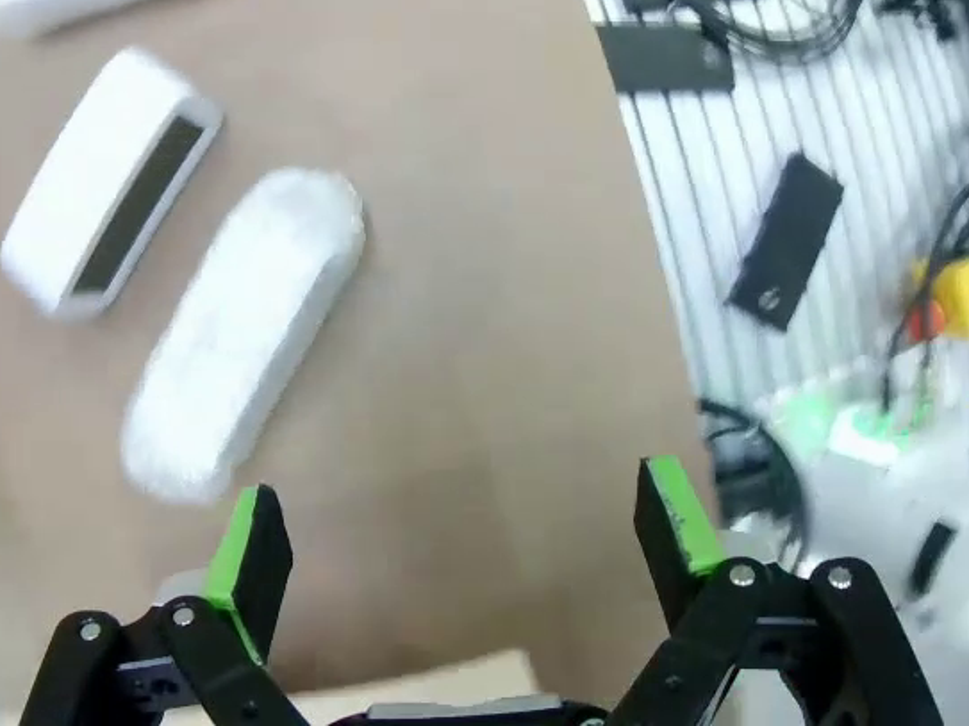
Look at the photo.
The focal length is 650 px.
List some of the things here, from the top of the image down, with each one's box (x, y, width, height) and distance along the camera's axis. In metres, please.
1. white plastic device: [0, 48, 223, 271]; 0.282 m
2. white plastic device: [121, 168, 243, 335]; 0.276 m
3. coiled black cable: [698, 398, 112, 171]; 0.471 m

